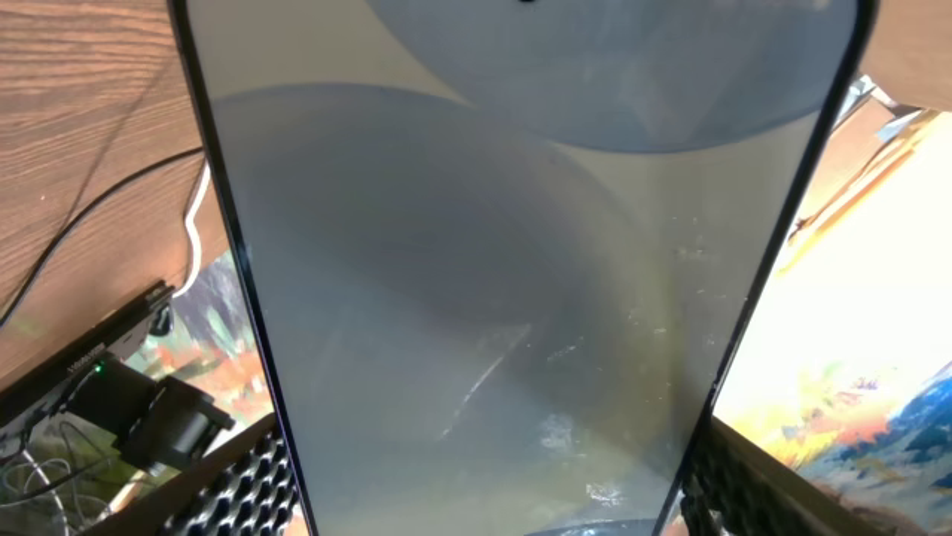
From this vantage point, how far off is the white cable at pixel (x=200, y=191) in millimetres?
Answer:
555 millimetres
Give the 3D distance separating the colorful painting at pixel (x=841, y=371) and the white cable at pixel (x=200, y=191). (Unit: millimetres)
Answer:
1312 millimetres
